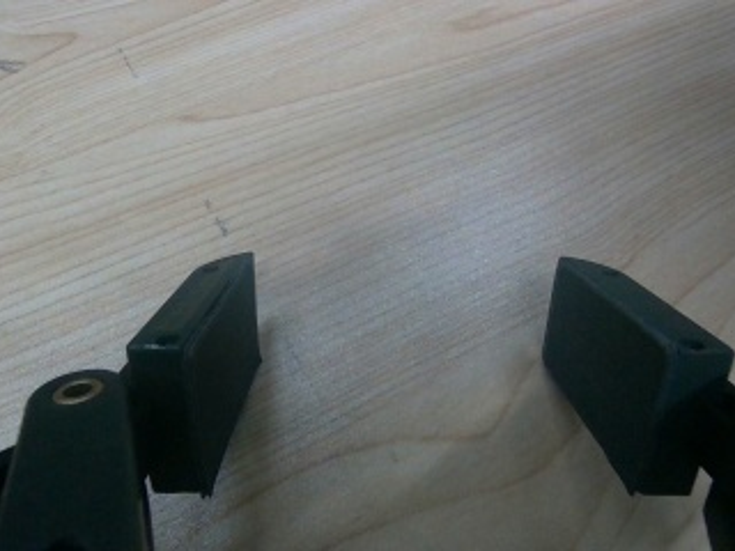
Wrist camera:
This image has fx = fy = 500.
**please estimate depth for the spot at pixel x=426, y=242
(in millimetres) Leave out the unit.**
123

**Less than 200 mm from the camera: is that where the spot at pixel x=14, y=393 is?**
yep

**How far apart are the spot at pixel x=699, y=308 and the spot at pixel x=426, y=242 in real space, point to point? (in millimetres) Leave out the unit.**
66

